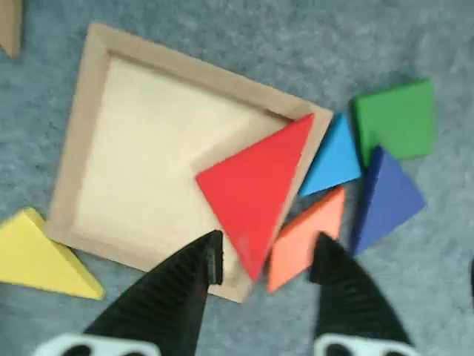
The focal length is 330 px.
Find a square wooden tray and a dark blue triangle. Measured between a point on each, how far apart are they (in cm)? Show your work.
Square wooden tray: pixel (158, 114), depth ≈ 17.0 cm
Dark blue triangle: pixel (392, 198), depth ≈ 17.1 cm
Offset across the image ≈ 12.7 cm
Depth offset = 17.1 - 17.0 = 0.1 cm
Straight-line distance = sqrt(offset across the image^2 + depth offset^2) = sqrt(12.7^2 + 0.1^2) = 12.7 cm
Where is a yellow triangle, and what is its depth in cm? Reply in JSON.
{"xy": [35, 261], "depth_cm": 19.1}
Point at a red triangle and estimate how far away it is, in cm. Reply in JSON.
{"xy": [246, 188], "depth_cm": 17.4}
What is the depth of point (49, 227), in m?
0.18
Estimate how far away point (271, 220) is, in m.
0.18
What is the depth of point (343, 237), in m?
0.19
